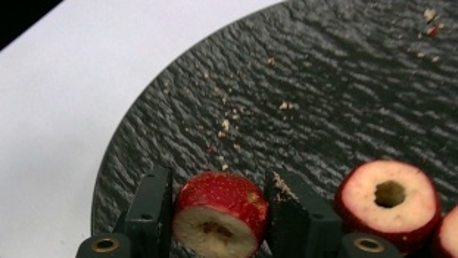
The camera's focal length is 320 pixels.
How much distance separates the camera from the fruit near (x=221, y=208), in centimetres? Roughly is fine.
9 cm

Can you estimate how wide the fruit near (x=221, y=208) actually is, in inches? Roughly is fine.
1 in

